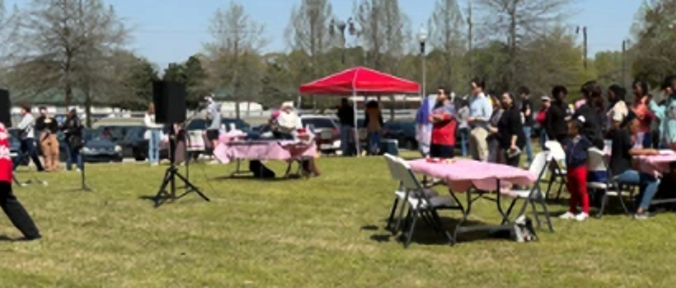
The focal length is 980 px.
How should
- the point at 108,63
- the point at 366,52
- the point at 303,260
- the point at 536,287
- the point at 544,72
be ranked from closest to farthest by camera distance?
the point at 536,287 → the point at 303,260 → the point at 544,72 → the point at 108,63 → the point at 366,52

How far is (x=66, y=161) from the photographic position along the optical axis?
836 inches

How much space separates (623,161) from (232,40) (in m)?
42.2

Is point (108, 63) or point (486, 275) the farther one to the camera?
point (108, 63)

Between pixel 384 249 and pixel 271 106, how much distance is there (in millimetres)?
47781

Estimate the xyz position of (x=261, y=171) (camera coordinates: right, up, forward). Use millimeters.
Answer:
(-1233, -448, 16432)

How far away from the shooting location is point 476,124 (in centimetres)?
1503

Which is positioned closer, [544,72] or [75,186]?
[75,186]

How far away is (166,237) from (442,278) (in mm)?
3468

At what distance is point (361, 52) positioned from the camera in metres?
52.7

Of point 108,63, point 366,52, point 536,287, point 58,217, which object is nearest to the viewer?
point 536,287

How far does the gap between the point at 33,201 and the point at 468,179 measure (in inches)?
285

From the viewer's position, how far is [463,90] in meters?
49.3

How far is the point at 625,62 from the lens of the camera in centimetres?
5047

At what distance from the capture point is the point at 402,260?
7615 mm

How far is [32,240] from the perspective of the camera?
9326mm

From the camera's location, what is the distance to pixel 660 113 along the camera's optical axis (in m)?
12.8

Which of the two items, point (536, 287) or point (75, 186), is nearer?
point (536, 287)

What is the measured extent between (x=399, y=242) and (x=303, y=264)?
1259 mm

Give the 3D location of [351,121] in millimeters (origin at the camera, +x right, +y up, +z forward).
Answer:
(322, 521, 23059)

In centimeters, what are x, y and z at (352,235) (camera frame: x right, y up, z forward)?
(14, -85, 913)

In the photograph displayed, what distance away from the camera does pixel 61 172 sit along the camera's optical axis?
1965 centimetres

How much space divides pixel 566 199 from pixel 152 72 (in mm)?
54858
